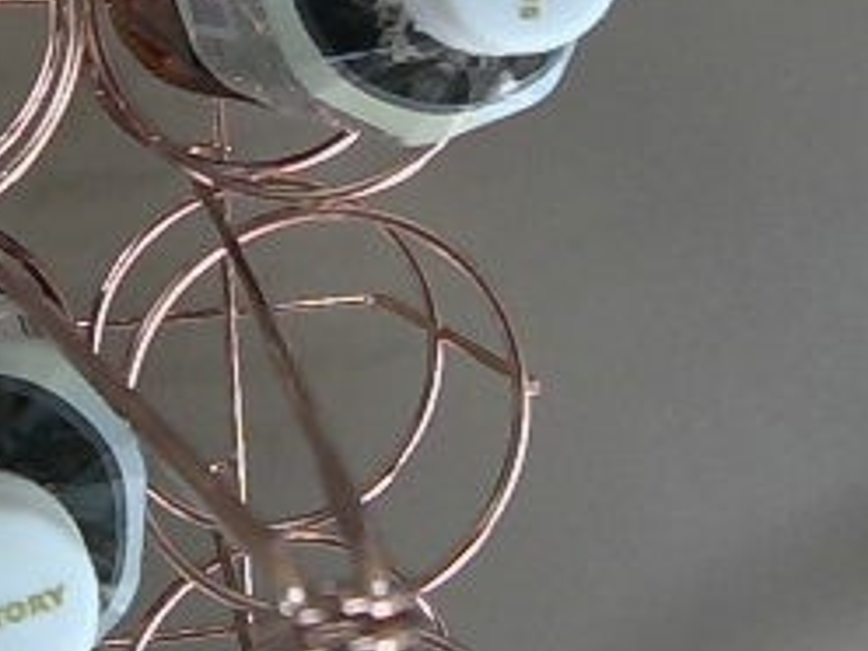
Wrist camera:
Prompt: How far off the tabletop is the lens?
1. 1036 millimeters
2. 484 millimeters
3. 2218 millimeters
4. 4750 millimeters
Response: 2.

